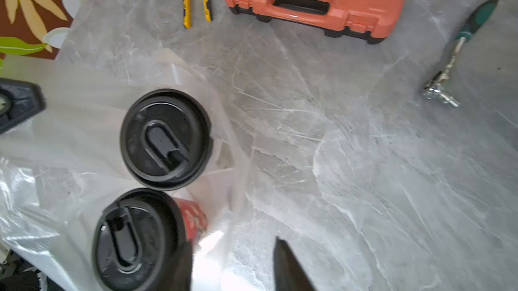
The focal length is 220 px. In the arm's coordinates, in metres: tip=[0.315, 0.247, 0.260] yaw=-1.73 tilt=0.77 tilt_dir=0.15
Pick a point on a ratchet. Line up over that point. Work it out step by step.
Ratchet: at (467, 29)
Where the gripper would land: (274, 212)
Gap right in the picture: about 0.265 m
Gap up in the picture: about 0.226 m
Picture right, in the arm's axes = (cos(yaw), sin(yaw)) = (cos(-1.73), sin(-1.73)) = (-0.159, -0.987)
Picture up, in the arm's axes = (-sin(yaw), cos(yaw)) = (0.987, -0.159)
Move = gap right * picture right + gap up * picture up = 0.265 * (-0.159, -0.987) + 0.226 * (0.987, -0.159) = (0.181, -0.297) m
New position = tip + move = (0.315, 0.247) + (0.181, -0.297) = (0.496, -0.050) m
Length of the move = sqrt(0.181^2 + (-0.297)^2) = 0.348 m
Already lined up (within 0.02 m)? 0.348 >= 0.02, so no
